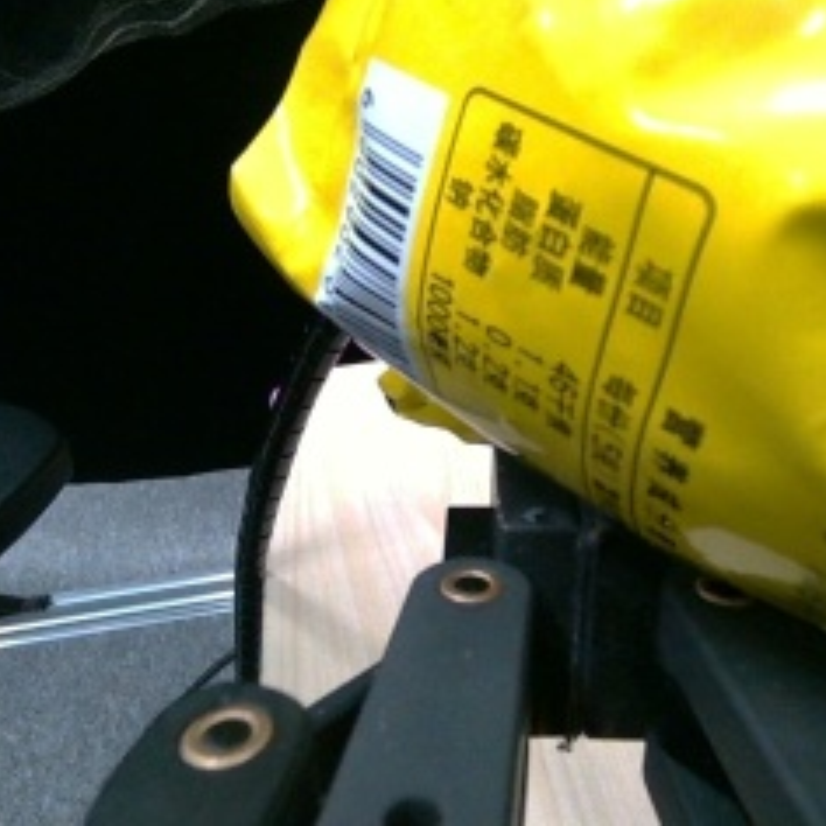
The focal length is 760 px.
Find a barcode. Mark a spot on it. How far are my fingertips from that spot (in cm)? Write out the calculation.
Where the fingertips would meet: at (538, 450), depth: about 11.2 cm
Barcode: at (362, 281), depth: about 7.5 cm
Forward = object depth - fingertip depth = 7.5 - 11.2 = -3.7 cm
Right of the fingertips: about -2.0 cm
Down from the fingertips: about -1.9 cm
Straight-line distance = sqrt(forward^2 + right^2 + down^2) = sqrt((-3.7)^2 + (-2.0)^2 + (-1.9)^2) = 4.6 cm
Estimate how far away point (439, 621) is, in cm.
6.8
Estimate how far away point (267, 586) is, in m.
0.276
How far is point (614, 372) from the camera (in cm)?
6.3
